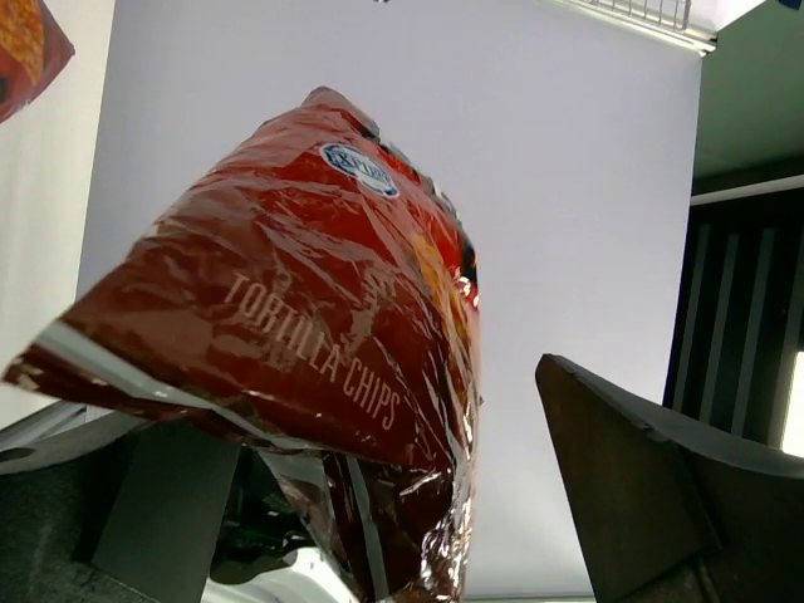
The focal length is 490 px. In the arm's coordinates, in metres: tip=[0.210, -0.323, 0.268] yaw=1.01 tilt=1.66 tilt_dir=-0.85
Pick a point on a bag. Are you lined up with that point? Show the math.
Bag: pixel (34, 47)
Spot straight below the gripper: left of the image
Error right in the image: about -0.126 m (measured in the arm's xy plane; from this camera angle, the point appears right of the landing spot)
Error up in the image: about -0.215 m
Image right, in the arm's axes = (cos(yaw), sin(yaw)) = (cos(1.01), sin(1.01)) = (0.532, 0.847)
Image up, in the arm's axes = (-sin(yaw), cos(yaw)) = (-0.847, 0.532)
Move = error right * image right + error up * image up = -0.126 * (0.532, 0.847) + (-0.215) * (-0.847, 0.532) = (0.115, -0.221) m
Goal = tip + move = (0.210, -0.323) + (0.115, -0.221) = (0.325, -0.544) m
Distance to move = sqrt(0.115^2 + (-0.221)^2) = 0.249 m
Lined up (within 0.02 m)? 0.249 >= 0.02, so no
